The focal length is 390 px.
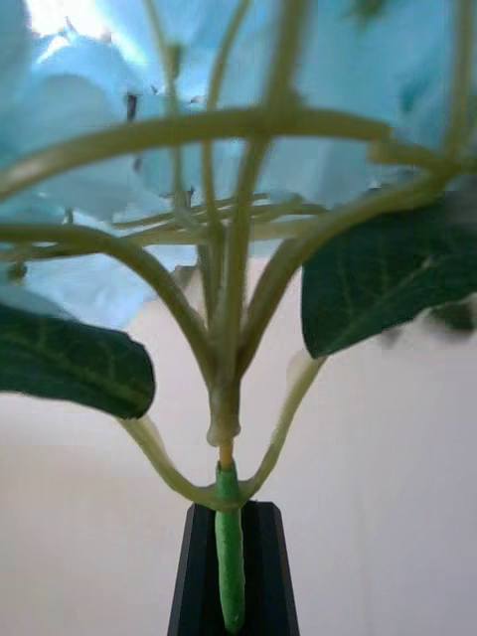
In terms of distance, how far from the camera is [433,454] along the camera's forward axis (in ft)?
1.57

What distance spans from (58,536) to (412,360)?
18.66 inches

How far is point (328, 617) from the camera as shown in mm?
395

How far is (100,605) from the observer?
0.38 meters

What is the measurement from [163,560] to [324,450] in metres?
0.21

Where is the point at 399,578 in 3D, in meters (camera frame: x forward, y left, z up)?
(0.417, -0.177, -0.283)

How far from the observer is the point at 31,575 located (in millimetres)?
382

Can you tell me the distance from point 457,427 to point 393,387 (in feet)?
0.31

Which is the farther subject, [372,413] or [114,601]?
[372,413]

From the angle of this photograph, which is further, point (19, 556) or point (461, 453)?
point (461, 453)

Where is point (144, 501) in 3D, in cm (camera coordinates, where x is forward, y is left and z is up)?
(42.1, 10.0, -19.9)

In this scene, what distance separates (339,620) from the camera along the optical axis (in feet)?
1.30

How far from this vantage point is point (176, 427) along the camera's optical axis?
45.7 centimetres

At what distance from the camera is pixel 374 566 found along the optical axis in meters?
0.42

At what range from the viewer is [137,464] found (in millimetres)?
435

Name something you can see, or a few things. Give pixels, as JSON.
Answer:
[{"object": "blue flower", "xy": [99, 200]}]

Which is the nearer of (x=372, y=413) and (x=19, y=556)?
(x=19, y=556)

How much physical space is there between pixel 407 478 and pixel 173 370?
1.021ft
